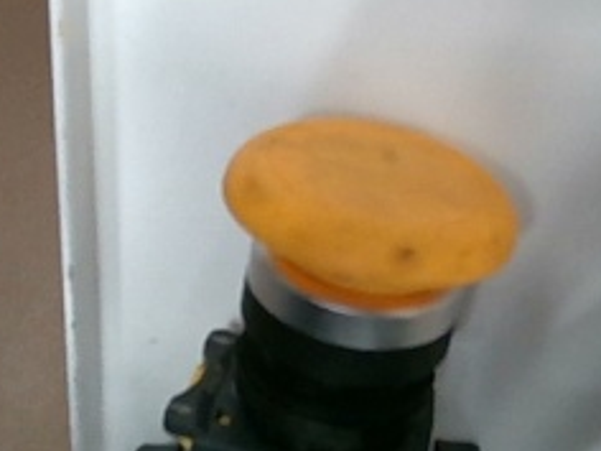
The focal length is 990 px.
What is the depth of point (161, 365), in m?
0.173
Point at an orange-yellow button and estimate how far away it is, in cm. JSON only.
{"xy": [378, 217], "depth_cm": 13.0}
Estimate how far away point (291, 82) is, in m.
0.152
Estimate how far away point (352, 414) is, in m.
0.137
